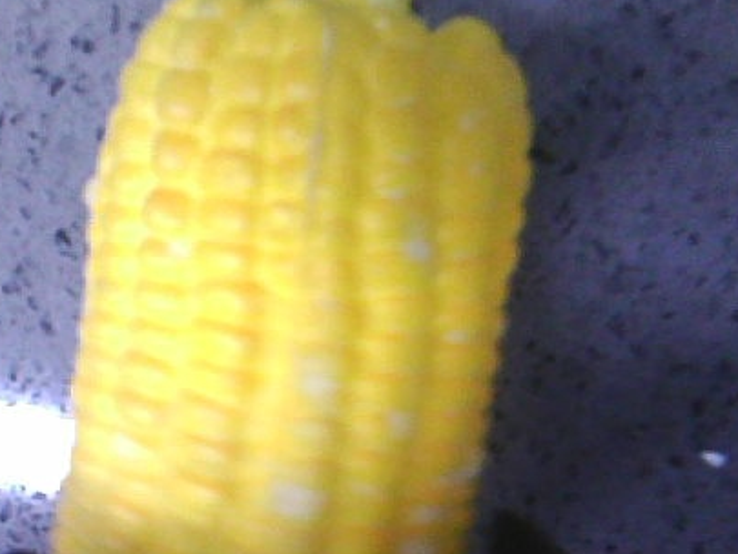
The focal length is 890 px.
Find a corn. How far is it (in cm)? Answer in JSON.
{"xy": [301, 370], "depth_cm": 9.3}
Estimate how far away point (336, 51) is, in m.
0.091
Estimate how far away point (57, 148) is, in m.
0.141
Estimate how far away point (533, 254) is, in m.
0.135
